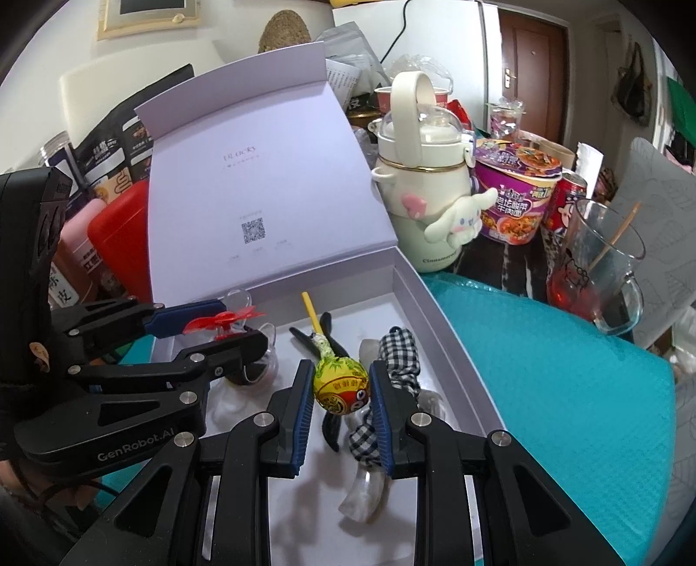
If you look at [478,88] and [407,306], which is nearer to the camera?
[407,306]

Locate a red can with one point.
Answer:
(566, 205)

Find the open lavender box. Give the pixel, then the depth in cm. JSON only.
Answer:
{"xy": [430, 323], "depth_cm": 17.9}

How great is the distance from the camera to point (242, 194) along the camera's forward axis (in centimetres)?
21.2

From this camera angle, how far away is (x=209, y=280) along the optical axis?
0.662ft

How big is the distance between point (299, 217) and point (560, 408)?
0.26 metres

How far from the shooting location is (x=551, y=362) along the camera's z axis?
0.17 meters

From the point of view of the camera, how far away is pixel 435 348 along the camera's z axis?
179 millimetres

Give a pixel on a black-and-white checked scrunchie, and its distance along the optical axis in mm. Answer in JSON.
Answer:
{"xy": [398, 357], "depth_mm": 149}

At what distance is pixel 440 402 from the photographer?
0.13 m

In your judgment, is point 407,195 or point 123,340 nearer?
point 123,340

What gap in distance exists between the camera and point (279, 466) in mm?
62

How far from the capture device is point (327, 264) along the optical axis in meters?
0.21

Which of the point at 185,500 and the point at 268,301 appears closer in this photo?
the point at 185,500

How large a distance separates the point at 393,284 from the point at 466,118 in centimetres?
48.0

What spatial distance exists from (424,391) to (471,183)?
18.8 centimetres

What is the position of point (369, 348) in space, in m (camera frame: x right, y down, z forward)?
(0.019, 0.036, 0.183)

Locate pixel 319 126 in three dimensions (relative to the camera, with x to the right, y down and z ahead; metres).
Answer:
(-0.022, -0.166, 0.223)

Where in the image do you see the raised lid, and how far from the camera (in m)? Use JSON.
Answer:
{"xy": [261, 183], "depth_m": 0.213}

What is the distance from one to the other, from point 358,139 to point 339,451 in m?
0.27

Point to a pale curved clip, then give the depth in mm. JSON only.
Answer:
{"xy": [363, 499], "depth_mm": 111}

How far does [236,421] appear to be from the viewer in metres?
0.19

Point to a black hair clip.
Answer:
(337, 348)
